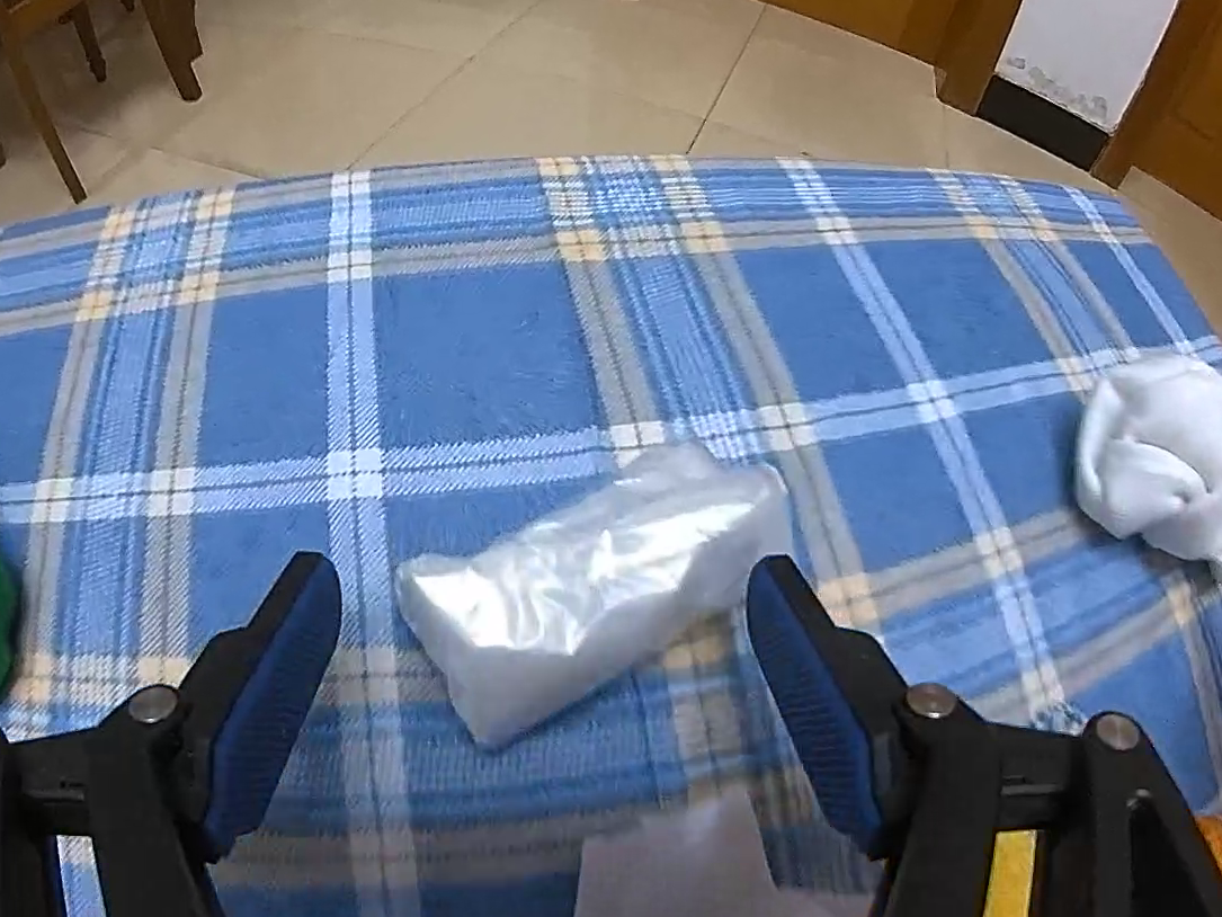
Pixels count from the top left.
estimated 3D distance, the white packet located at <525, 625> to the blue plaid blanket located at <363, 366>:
8.6 centimeters
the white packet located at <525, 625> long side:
7.0 centimeters
